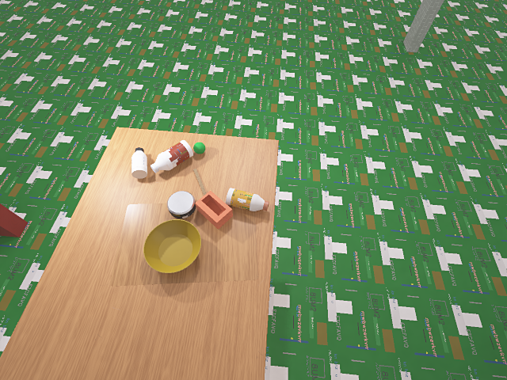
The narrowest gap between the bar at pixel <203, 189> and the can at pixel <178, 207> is 0.03m.
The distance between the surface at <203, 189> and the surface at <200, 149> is 0.15m.
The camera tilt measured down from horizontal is 57°.
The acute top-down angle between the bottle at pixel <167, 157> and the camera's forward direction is 45°.
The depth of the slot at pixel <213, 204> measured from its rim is 0.03m.
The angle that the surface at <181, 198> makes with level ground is 0°.
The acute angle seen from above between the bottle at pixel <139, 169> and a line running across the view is 77°.
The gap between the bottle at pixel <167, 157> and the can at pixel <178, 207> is 0.10m.
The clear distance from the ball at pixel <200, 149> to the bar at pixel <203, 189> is 0.06m.
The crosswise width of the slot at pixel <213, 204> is 0.03m.
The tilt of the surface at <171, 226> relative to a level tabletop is 53°.
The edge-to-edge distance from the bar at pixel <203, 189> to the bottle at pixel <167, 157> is 0.04m.
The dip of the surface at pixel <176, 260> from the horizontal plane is 1°.
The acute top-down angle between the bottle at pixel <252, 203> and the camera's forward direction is 75°.
